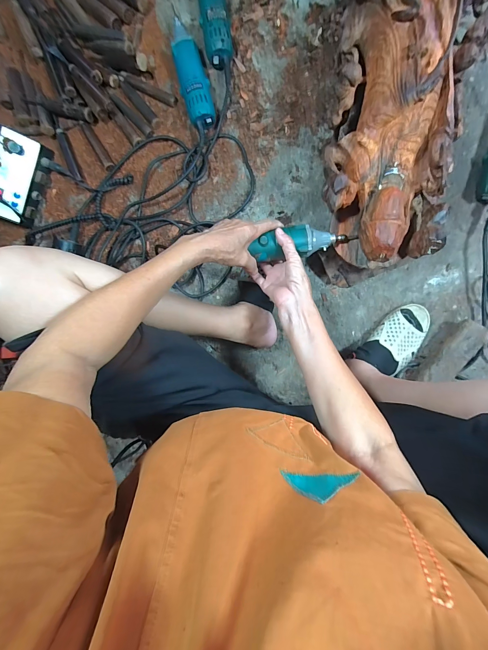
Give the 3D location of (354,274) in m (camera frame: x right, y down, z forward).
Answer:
(0.221, -0.101, 0.571)

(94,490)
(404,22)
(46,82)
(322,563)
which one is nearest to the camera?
(322,563)

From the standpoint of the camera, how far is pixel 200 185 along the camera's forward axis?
2.007ft

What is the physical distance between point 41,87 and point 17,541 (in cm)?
86.9

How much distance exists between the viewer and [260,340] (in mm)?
567

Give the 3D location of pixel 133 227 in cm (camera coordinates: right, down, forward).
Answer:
(-24.8, -21.9, 63.9)

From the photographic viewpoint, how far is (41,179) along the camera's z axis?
2.089ft

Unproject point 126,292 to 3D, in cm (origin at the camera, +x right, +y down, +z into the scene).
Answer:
(-13.2, -3.6, 32.2)

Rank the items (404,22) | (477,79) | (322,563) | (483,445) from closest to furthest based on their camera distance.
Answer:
(322,563), (483,445), (404,22), (477,79)

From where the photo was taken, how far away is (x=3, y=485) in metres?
0.164

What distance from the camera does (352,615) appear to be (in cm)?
15.9

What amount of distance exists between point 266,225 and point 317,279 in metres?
0.201

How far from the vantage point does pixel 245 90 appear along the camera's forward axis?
23.00 inches

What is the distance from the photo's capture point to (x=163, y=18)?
594mm

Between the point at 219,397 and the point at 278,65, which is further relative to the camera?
the point at 278,65

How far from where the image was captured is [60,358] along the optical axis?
272mm

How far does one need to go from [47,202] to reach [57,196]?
2.5 centimetres

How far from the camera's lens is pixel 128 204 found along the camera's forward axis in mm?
641

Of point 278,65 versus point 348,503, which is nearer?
point 348,503

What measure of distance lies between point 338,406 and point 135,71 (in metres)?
0.760

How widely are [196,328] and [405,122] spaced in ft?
1.424

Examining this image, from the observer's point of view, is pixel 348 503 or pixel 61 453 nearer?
pixel 61 453

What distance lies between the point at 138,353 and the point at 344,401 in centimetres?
27.3
